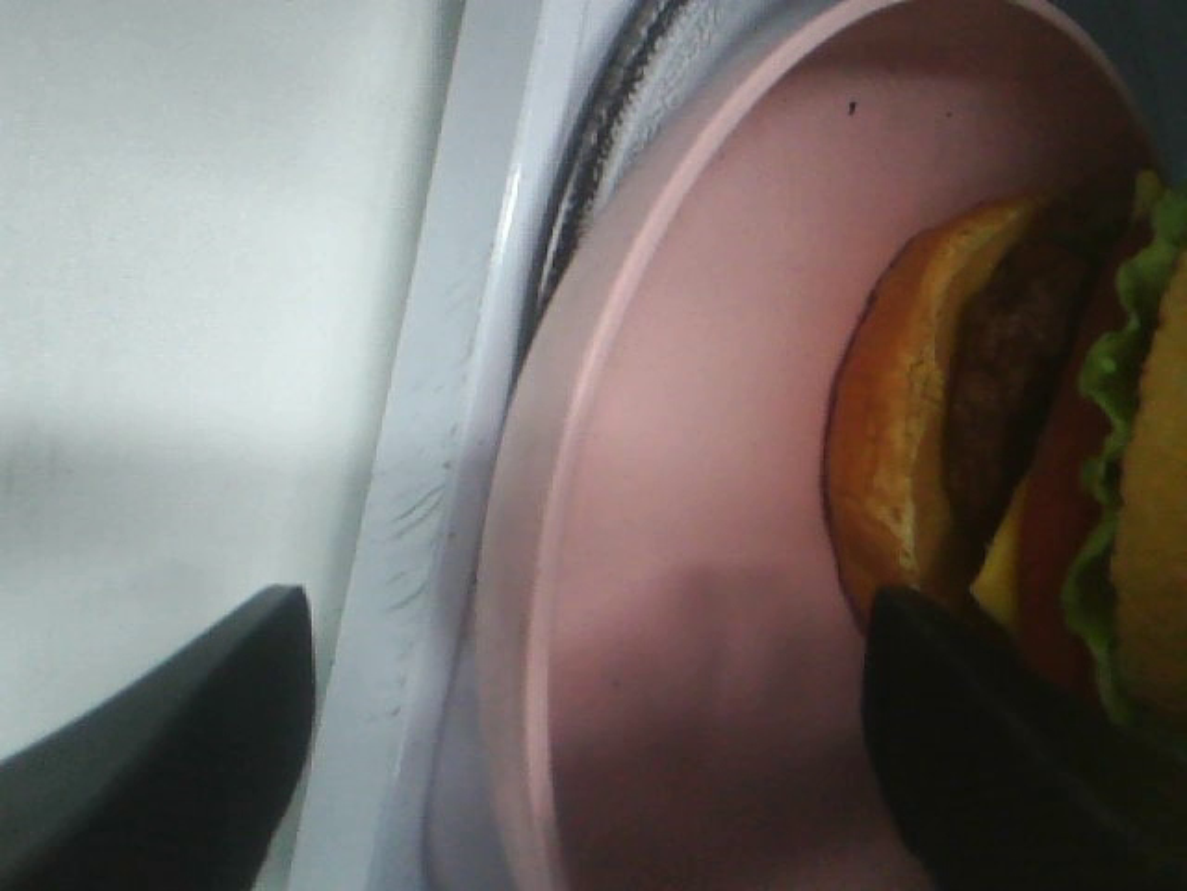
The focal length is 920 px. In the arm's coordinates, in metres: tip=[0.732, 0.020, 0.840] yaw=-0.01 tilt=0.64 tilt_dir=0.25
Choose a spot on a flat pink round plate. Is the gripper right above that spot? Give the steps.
Flat pink round plate: pixel (687, 522)
Spot straight below the gripper: (457, 564)
Gap right in the picture ~ 0.047 m
Gap up in the picture ~ -0.002 m
Picture right, in the arm's axes = (cos(yaw), sin(yaw)) = (cos(-0.01), sin(-0.01)) = (1.000, -0.010)
Picture up, in the arm's axes = (-sin(yaw), cos(yaw)) = (0.010, 1.000)
Move = gap right * picture right + gap up * picture up = 0.047 * (1.000, -0.010) + (-0.002) * (0.010, 1.000) = (0.047, -0.002) m
Goal = tip + move = (0.732, 0.020) + (0.047, -0.002) = (0.779, 0.018) m
Length of the move = sqrt(0.047**2 + (-0.002)**2) = 0.047 m
Lined up (within 0.02 m)? 0.047 >= 0.02, so no
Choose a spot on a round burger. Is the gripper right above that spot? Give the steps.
Round burger: pixel (983, 411)
Spot straight below the gripper: (457, 564)
Gap right in the picture ~ 0.085 m
Gap up in the picture ~ 0.022 m
Picture right, in the arm's axes = (cos(yaw), sin(yaw)) = (cos(-0.01), sin(-0.01)) = (1.000, -0.010)
Picture up, in the arm's axes = (-sin(yaw), cos(yaw)) = (0.010, 1.000)
Move = gap right * picture right + gap up * picture up = 0.085 * (1.000, -0.010) + 0.022 * (0.010, 1.000) = (0.085, 0.021) m
Goal = tip + move = (0.732, 0.020) + (0.085, 0.021) = (0.817, 0.041) m
Length of the move = sqrt(0.085**2 + 0.021**2) = 0.088 m
Lined up (within 0.02 m)? 0.088 >= 0.02, so no
